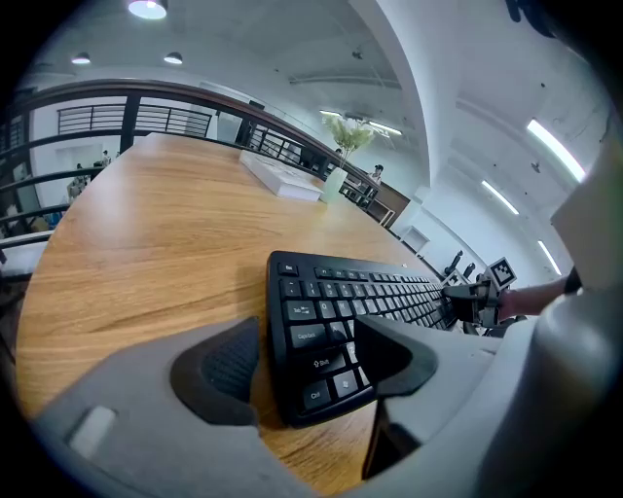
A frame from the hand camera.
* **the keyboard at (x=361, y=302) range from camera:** 12 centimeters.
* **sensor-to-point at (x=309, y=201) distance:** 42 centimeters.
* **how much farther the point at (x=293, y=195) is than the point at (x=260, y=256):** 21 centimeters.
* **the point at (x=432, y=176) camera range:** 324 centimeters.
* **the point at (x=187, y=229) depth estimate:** 13 centimeters.
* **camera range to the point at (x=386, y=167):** 455 centimeters.
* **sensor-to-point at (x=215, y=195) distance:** 21 centimeters.
